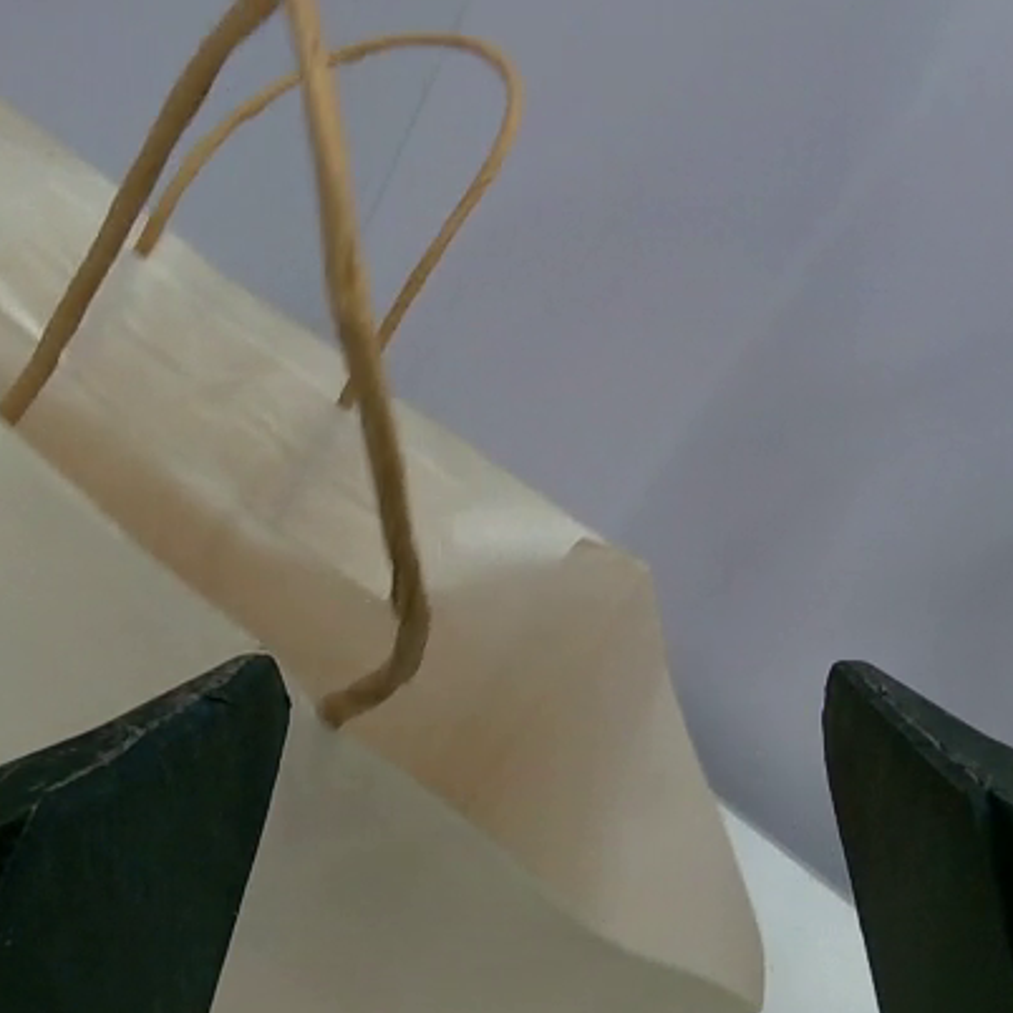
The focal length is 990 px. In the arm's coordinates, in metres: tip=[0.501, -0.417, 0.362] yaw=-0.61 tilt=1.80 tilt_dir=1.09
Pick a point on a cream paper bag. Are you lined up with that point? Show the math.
Cream paper bag: at (497, 931)
Where the gripper would land, going straight down: (431, 841)
Offset right in the picture: about 0.016 m
Offset up in the picture: about -0.009 m
Picture right, in the arm's axes = (cos(yaw), sin(yaw)) = (cos(-0.61), sin(-0.61)) = (0.820, -0.573)
Picture up, in the arm's axes = (-sin(yaw), cos(yaw)) = (0.573, 0.820)
Move = offset right * picture right + offset up * picture up = 0.016 * (0.820, -0.573) + (-0.009) * (0.573, 0.820) = (0.008, -0.017) m
Target = tip + move = (0.501, -0.417) + (0.008, -0.017) = (0.509, -0.434) m
Distance to move = sqrt(0.008^2 + (-0.017)^2) = 0.019 m
Lined up (within 0.02 m)? 0.019 < 0.02, so yes
